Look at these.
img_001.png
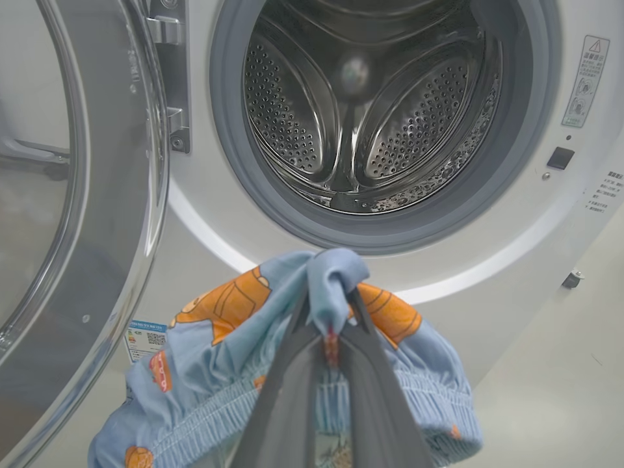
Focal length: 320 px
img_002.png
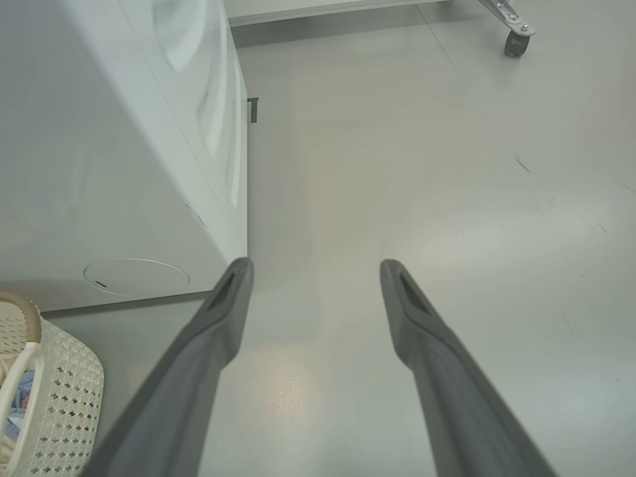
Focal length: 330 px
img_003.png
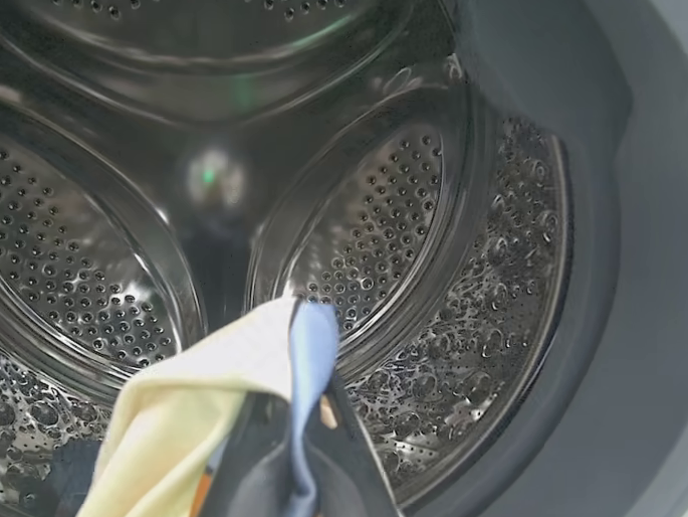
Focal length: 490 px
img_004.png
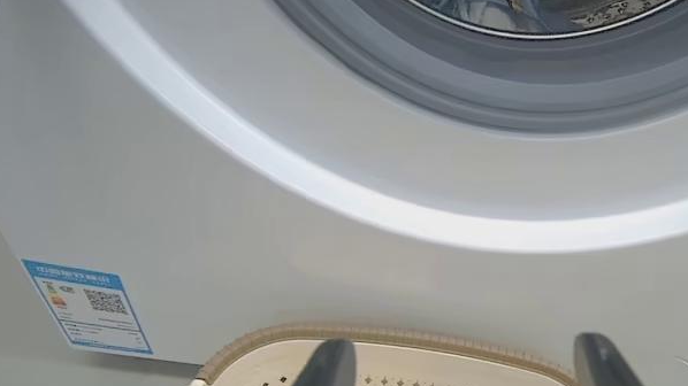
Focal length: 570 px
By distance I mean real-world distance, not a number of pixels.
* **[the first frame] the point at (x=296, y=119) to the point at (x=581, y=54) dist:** 0.446 m
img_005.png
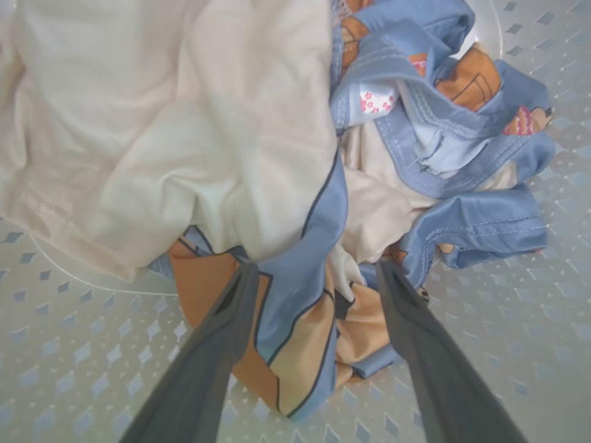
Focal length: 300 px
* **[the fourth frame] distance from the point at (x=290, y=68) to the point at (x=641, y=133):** 0.197 m
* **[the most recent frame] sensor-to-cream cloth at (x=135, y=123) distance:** 0.114 m
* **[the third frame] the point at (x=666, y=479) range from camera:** 0.202 m
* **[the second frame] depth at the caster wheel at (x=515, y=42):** 0.708 m
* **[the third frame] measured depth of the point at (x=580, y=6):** 0.184 m
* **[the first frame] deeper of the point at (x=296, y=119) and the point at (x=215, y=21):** the point at (x=296, y=119)
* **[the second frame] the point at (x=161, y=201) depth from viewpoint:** 0.263 m
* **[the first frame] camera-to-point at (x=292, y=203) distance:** 0.373 m
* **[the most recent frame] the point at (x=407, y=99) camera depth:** 0.114 m
